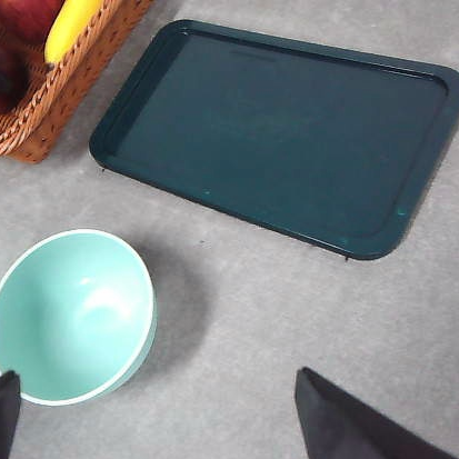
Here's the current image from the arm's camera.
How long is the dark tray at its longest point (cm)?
about 26.8 cm

